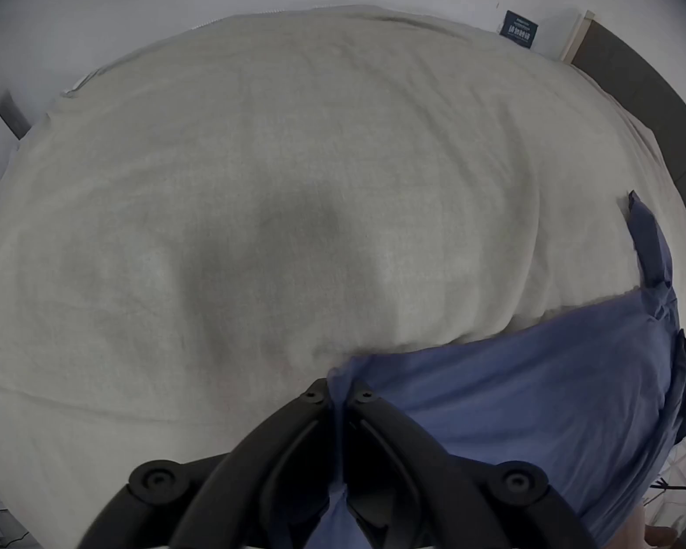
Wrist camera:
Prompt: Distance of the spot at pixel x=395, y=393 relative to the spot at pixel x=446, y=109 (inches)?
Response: 9.8

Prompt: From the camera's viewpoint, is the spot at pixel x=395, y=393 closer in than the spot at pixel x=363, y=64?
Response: Yes

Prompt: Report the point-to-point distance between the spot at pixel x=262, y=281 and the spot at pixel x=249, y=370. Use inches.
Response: 1.9

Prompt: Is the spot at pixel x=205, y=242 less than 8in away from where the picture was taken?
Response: Yes

